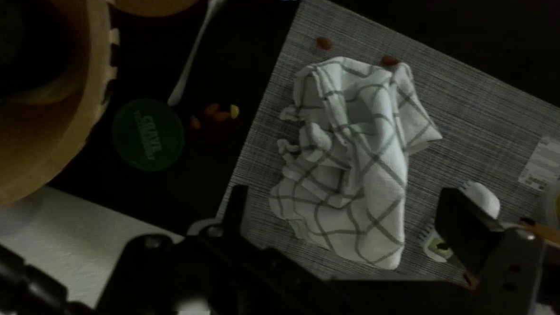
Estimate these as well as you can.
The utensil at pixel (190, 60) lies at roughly 0.395 meters from the camera.
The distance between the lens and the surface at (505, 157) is 0.424 meters.
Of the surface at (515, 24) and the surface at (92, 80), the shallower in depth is the surface at (92, 80).
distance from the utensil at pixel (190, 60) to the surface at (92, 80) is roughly 0.153 meters
